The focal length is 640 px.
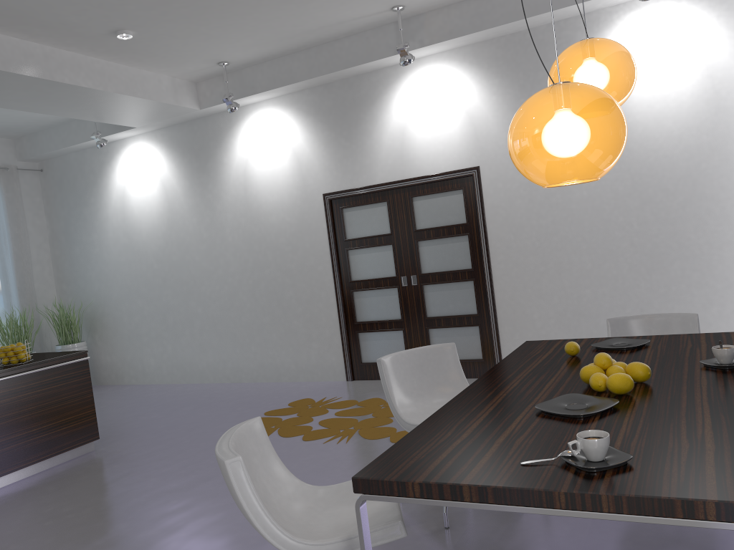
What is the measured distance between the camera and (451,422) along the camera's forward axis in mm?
2160

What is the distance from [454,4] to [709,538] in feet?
15.5

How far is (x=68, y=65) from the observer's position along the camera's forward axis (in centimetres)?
568

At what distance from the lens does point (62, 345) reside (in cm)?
838

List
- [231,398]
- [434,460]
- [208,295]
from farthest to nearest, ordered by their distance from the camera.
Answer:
[208,295], [231,398], [434,460]

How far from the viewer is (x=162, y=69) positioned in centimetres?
652

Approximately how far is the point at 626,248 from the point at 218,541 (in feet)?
13.5

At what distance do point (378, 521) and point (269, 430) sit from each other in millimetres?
3315

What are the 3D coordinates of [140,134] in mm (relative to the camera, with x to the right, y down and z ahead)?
(-2854, -1768, 8021)

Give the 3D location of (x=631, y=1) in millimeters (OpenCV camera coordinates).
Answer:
(2220, -2304, 5342)

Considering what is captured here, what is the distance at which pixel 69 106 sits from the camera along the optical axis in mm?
6379

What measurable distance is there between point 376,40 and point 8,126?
4979mm

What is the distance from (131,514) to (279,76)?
454 cm

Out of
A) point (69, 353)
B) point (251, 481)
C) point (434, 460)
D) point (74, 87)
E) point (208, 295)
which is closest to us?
point (434, 460)

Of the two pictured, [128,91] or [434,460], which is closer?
[434,460]

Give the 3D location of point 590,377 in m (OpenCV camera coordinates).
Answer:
(0.83, 0.38, 2.37)

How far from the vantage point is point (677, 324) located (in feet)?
12.2

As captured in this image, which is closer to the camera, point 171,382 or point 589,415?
point 589,415

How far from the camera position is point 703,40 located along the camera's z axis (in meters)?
5.13

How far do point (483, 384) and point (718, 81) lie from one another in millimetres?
3940

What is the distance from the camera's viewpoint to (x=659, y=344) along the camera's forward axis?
3017 millimetres

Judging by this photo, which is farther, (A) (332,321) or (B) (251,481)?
(A) (332,321)

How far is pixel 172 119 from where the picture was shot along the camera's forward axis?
24.5 feet
